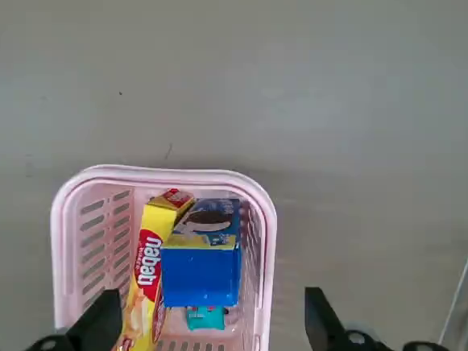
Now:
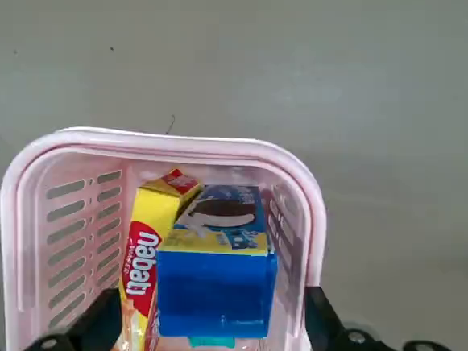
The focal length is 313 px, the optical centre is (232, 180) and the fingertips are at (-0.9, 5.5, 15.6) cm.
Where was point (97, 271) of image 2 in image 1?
[114, 268]
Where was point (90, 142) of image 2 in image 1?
[110, 176]
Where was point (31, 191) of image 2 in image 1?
[71, 211]
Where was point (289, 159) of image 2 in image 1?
[250, 184]
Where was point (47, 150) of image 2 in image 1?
[82, 182]
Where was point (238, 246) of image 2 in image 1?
[215, 244]
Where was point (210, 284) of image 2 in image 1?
[197, 270]
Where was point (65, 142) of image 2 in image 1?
[94, 177]
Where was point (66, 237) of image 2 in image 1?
[93, 243]
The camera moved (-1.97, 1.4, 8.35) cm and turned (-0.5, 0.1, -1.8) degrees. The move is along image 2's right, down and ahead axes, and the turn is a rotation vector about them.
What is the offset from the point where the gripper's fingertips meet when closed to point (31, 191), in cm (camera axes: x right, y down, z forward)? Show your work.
In image 1: (71, 211)
Lens distortion: small
Corrected for the turn = (71, 211) rotated by (0.5, -0.1, 1.8) degrees = (70, 203)
Disparity in x = 70 − 31 = 39 px
Pixels from centre = 70 − 232 = -162 px
Depth = (focal length × move right − pixels from centre × move ahead) / disparity = (313 × (-1.97) − (-162) × 8.35) / 39 = (-616.61 − (-1352.7)) / 39 = 736.09 / 39 = 18.9 cm
Right of the camera = (x − centre x) × depth / focal length = (31 − 232) × 18.9 / 313 = -12.1 cm
Down from the camera = (y − centre y) × depth / focal length = (191 − 180) × 18.9 / 313 = 0.7 cm
Offset = (right, down, depth) − fingertips = (-12.1, 0.7, 18.9) − (-0.9, 5.5, 15.6) = (-11.2, -4.8, 3.3) cm
Would closing now pinch that exact spot? no
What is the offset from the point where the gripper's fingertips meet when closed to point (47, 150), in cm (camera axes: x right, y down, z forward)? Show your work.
In image 1: (82, 182)
Lens distortion: small
Corrected for the turn = (82, 182) rotated by (0.5, -0.1, 1.8) degrees = (81, 175)
Disparity in x = 81 − 47 = 34 px
Pixels from centre = 81 − 232 = -151 px
Depth = (focal length × move right − pixels from centre × move ahead) / disparity = (313 × (-1.97) − (-151) × 8.35) / 34 = (-616.61 − (-1260.85)) / 34 = 644.24 / 34 = 18.9 cm
Right of the camera = (x − centre x) × depth / focal length = (47 − 232) × 18.9 / 313 = -11.2 cm
Down from the camera = (y − centre y) × depth / focal length = (150 − 180) × 18.9 / 313 = -1.8 cm
Offset = (right, down, depth) − fingertips = (-11.2, -1.8, 18.9) − (-0.9, 5.5, 15.6) = (-10.3, -7.3, 3.3) cm
Would closing now pinch that exact spot? no
